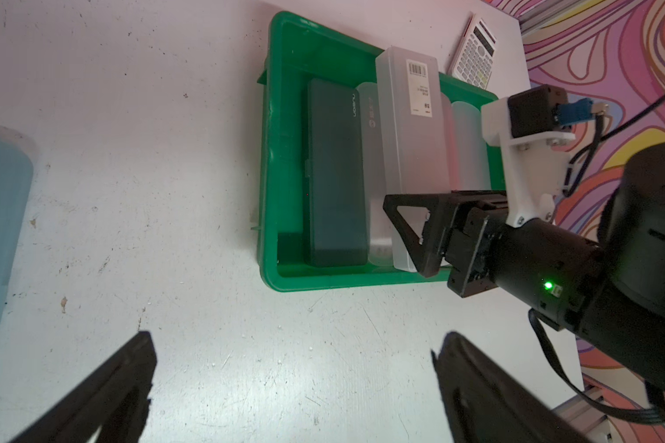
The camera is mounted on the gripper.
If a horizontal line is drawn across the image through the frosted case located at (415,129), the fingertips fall below it.
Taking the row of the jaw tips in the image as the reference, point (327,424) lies below it.
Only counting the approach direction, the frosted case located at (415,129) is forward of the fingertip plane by 9.0 inches.
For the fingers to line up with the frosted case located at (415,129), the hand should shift 4.8 inches to the right.
